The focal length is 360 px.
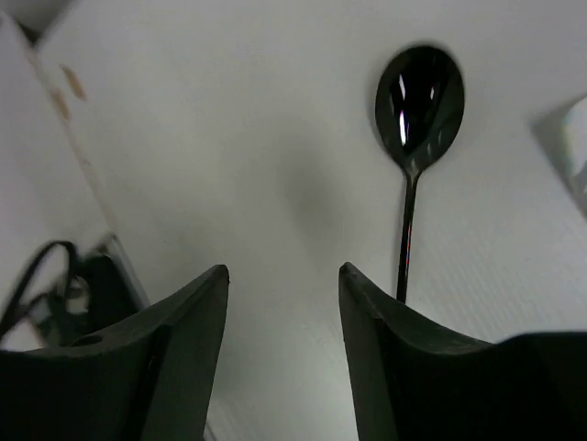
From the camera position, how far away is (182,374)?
8.9 centimetres

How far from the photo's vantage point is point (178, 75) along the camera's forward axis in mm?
233

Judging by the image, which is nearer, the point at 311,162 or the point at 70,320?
the point at 311,162

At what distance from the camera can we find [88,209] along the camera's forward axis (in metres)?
0.265

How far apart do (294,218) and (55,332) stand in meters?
0.218

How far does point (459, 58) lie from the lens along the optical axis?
17.1 centimetres

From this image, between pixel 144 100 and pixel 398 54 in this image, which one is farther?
pixel 144 100

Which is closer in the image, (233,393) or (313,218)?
(313,218)

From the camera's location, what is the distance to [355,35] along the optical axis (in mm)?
189

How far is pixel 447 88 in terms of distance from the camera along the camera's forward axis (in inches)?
6.22

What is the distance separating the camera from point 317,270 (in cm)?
20.4

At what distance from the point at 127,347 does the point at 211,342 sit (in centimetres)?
5.3

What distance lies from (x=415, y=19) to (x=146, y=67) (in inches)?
6.79

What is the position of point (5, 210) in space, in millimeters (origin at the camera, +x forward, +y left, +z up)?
(298, 241, 10)

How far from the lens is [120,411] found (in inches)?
2.35

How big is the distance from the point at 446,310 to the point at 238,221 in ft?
0.412

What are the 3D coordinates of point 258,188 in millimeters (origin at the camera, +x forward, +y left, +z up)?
(216, 22, 20)

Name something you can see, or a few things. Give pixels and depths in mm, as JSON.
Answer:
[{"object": "spoon", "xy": [419, 97], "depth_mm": 162}]
